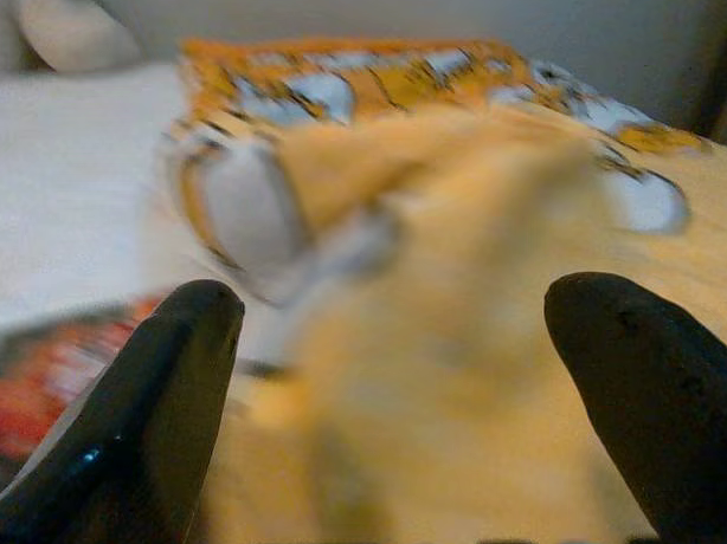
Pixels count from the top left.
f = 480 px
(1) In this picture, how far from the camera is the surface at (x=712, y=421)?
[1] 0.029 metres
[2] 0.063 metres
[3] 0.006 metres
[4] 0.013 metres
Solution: 2
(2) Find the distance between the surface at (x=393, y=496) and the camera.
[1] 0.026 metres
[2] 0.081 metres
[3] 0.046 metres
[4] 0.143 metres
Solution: 4
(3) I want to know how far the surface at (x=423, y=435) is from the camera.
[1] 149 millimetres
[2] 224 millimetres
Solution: 1
